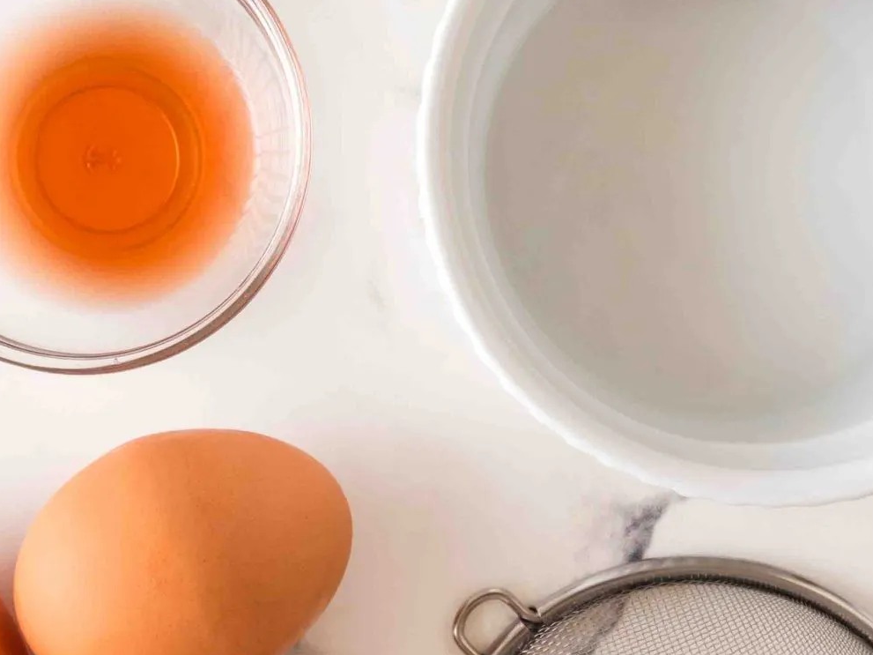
(1) At what distance from the camera does the white ceramic ramekin appear, in metres? Reply in plain English.
Solution: The camera is 0.293 m from the white ceramic ramekin.
(2) Next: the brown egg at [181, 566] or the strainer metal rim at [576, 602], which is closer to the camera? Reply in plain English.
Solution: The brown egg, it seems.
